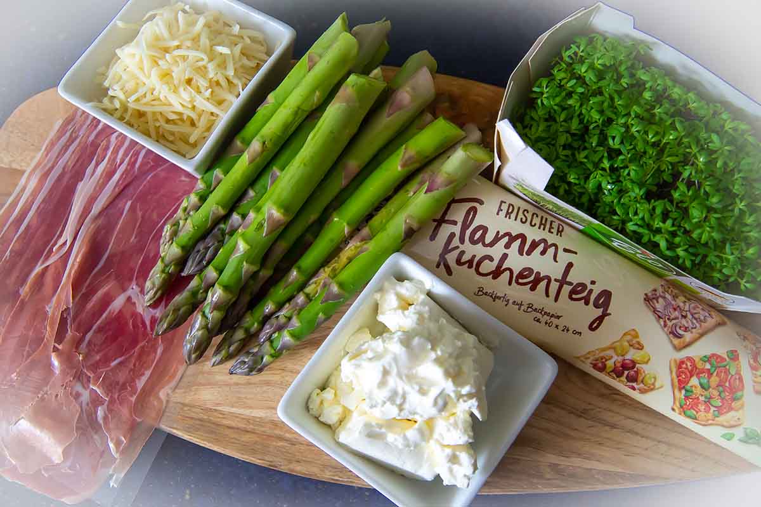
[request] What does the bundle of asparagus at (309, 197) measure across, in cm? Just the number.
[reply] 10.0
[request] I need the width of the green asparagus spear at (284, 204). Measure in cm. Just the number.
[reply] 1.7
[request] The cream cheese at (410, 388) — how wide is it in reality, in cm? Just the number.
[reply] 8.1
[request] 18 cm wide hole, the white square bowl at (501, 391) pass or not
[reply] Yep.
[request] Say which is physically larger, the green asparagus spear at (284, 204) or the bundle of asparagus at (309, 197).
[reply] bundle of asparagus
